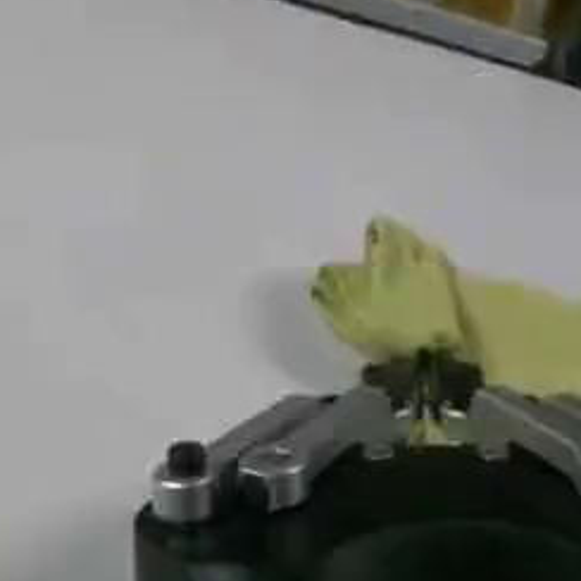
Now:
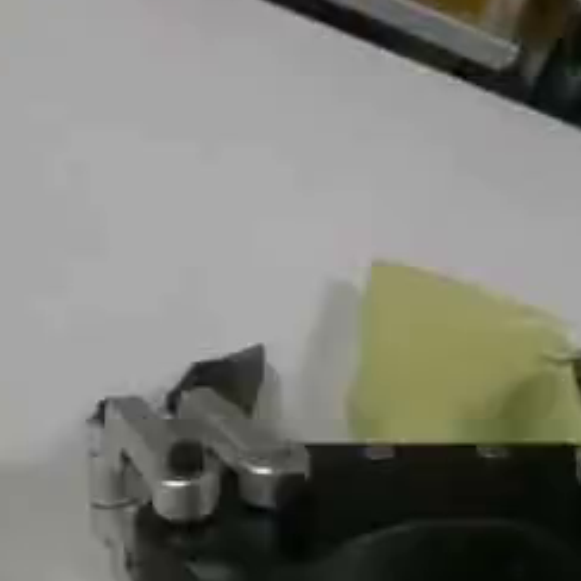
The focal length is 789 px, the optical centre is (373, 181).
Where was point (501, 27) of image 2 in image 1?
[528, 25]
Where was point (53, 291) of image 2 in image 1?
[50, 181]
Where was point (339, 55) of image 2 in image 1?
[337, 36]
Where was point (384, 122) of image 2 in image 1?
[371, 82]
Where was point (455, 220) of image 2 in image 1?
[425, 148]
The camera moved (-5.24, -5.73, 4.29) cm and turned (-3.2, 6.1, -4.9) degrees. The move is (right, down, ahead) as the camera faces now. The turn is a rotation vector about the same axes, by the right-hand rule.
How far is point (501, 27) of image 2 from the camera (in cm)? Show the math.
Same point in image 1: (528, 25)
Lens distortion: small
Without the rotation = (528, 25) rotated by (3.2, -6.1, 4.9) degrees = (458, -8)
Shift in x = 458 - 501 = -43 px
Pixels from centre = 458 - 373 = 85 px
Depth = (focal length * move right - pixels from centre * move ahead) / shift = (789 * (-5.24) - 85 * 4.29) / (-43) = (-4134.36 - 364.65) / (-43) = -4499.01 / (-43) = 104.6 cm
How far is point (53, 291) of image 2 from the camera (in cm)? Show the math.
Same point in image 1: (50, 181)
Lens distortion: small
Without the rotation = (50, 181) rotated by (3.2, -6.1, 4.9) degrees = (-51, 103)
Shift in y = 103 - 291 = -188 px
Pixels from centre = 103 - 181 = -78 px
Depth = (focal length * move down - pixels from centre * move ahead) / shift = (789 * (-5.73) - (-78) * 4.29) / (-188) = (-4520.97 - (-334.62)) / (-188) = -4186.35 / (-188) = 22.3 cm
